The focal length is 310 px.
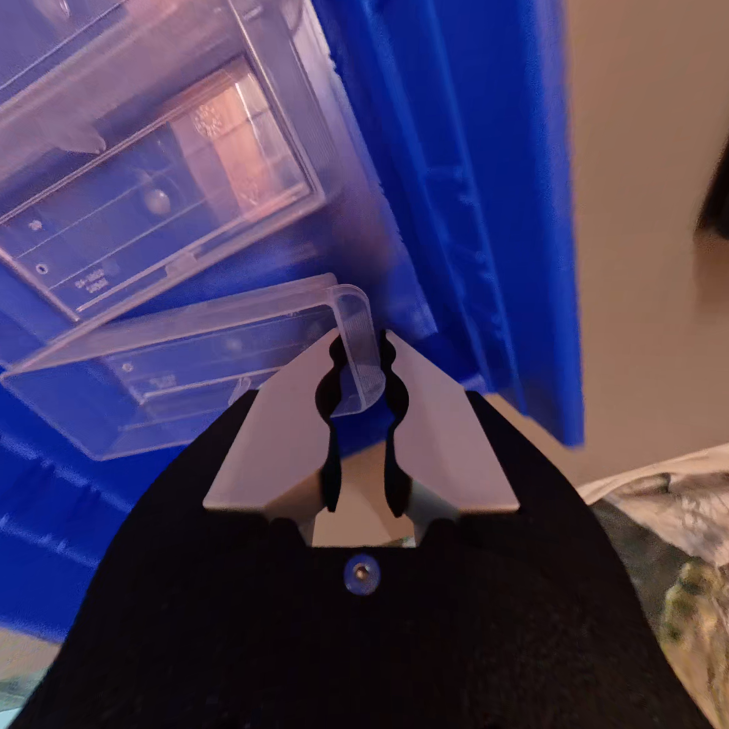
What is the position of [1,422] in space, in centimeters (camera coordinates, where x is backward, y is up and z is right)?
(-12.7, -2.4, -15.1)

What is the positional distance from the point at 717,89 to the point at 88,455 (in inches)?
13.25

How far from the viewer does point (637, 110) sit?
14.1 cm

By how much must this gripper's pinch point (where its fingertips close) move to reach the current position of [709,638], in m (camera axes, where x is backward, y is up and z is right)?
(-0.148, -0.284, 0.339)

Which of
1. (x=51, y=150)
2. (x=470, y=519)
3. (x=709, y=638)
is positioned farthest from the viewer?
(x=709, y=638)

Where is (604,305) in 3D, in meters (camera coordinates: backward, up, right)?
(-0.197, 0.038, 0.155)

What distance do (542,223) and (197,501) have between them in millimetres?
93

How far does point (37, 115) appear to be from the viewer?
102mm

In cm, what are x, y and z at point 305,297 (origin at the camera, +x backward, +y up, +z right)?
(-13.1, 2.9, -2.5)

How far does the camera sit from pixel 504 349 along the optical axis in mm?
111

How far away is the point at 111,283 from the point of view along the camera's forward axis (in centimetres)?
14.4

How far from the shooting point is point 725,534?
1.079ft

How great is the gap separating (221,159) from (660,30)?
19.1 centimetres

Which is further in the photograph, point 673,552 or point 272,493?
point 673,552

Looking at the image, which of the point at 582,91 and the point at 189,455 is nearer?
the point at 189,455

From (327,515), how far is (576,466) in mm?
237

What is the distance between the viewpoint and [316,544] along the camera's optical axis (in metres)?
0.31

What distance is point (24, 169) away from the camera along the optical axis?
0.12 m

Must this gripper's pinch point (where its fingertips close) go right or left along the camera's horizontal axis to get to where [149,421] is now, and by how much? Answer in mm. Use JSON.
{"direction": "left", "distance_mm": 112}

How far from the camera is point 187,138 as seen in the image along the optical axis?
0.12 m

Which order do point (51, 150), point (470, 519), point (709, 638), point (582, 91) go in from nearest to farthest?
point (470, 519), point (51, 150), point (582, 91), point (709, 638)

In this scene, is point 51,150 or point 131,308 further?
point 131,308

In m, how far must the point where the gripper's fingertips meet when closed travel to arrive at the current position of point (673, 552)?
0.45

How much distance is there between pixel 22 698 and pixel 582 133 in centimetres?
285.5

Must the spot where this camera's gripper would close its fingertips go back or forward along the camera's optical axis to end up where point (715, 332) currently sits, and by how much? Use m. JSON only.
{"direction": "forward", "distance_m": 0.070}

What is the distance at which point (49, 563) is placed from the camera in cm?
12.4

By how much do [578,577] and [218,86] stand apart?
182 mm
